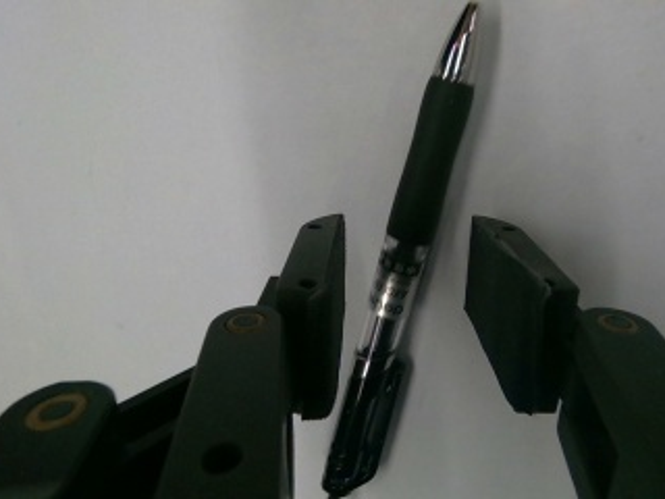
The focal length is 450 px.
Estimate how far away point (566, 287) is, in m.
0.072
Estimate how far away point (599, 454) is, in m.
0.063
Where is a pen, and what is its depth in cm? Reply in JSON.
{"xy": [373, 383], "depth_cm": 12.8}
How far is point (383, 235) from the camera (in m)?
0.125
